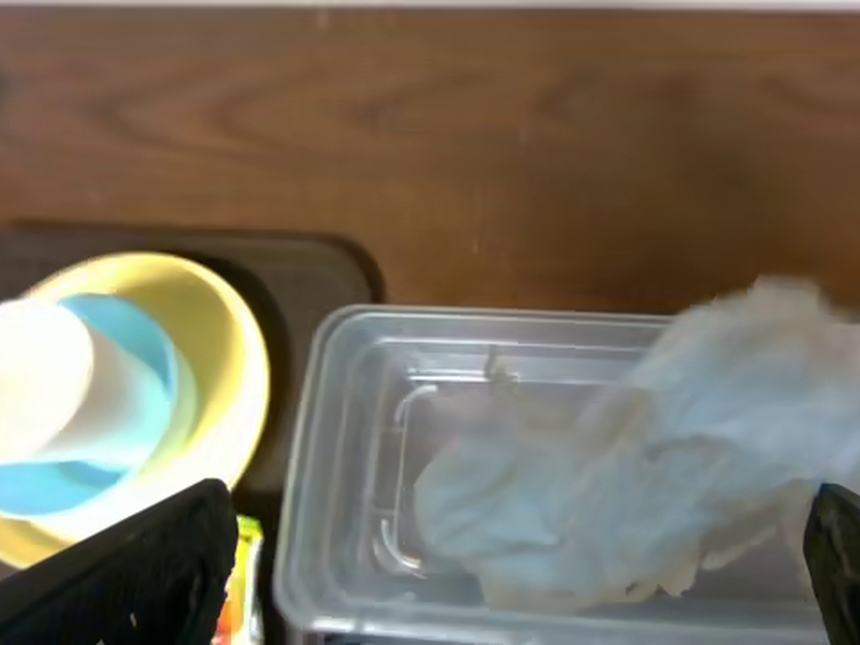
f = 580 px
1. Operator question: is the yellow plate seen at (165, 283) to the gripper's left in this view?
[A] No [B] Yes
B
2. whats the distance gripper tips -> the plain round white cup
[A] 19.7 in [B] 10.8 in
B
3. How far forward, along the gripper's axis, is the yellow plate from the tips of the jaws?
[A] 10.8 in [B] 5.1 in
A
